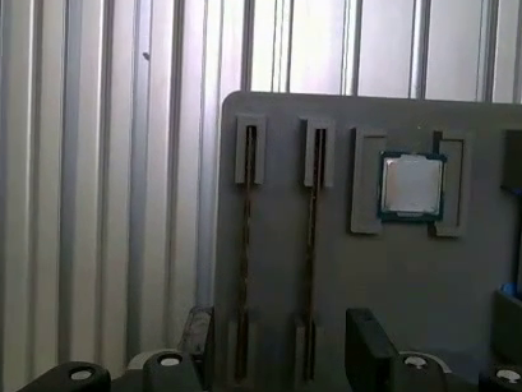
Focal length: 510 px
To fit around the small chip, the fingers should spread 3.4 centimetres.
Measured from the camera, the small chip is 27.1 centimetres away.
